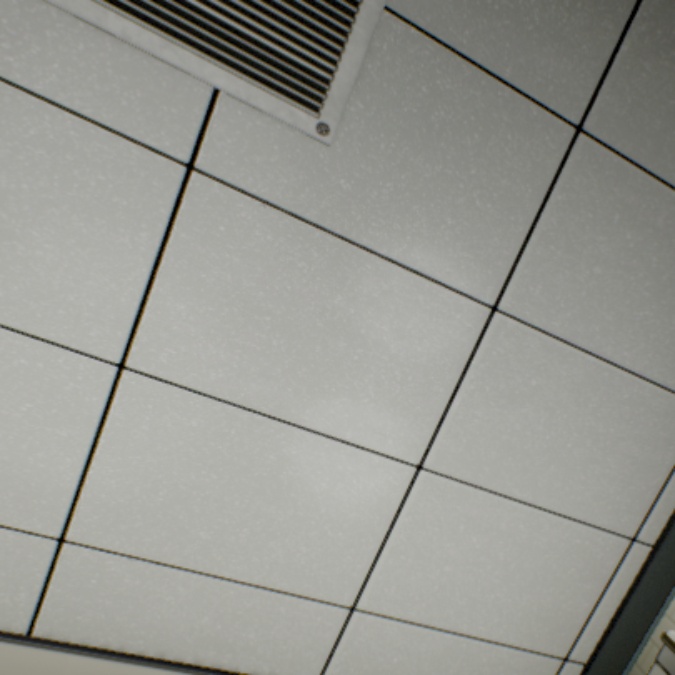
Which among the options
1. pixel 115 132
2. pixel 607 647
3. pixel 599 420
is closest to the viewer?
pixel 115 132

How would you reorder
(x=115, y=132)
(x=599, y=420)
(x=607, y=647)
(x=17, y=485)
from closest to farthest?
1. (x=115, y=132)
2. (x=17, y=485)
3. (x=599, y=420)
4. (x=607, y=647)

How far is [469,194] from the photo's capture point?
4.43 feet

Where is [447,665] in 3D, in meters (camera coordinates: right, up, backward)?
(0.36, -1.08, -1.62)

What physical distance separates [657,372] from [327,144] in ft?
3.75

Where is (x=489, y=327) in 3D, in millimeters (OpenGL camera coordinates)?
(415, 22, -1421)

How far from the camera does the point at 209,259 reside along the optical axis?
1.30m

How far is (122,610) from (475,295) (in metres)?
1.28

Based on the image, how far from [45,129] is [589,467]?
1636 millimetres

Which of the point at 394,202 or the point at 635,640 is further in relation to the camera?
the point at 635,640

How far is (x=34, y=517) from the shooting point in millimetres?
1360

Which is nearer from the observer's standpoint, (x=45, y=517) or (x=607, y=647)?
(x=45, y=517)

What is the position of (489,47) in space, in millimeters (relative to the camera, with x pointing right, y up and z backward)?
(361, 669, -1295)

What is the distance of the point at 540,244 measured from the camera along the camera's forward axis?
1.40 metres

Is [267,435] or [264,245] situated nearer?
[264,245]

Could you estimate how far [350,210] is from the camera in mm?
1323

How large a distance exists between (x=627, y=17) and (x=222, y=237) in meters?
1.11

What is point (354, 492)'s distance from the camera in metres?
1.46

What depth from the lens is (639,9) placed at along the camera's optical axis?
1.32 metres

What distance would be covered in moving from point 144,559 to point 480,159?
1347 millimetres

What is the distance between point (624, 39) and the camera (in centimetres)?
133

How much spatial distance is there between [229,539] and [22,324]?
72 cm

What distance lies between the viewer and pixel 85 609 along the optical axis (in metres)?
1.42
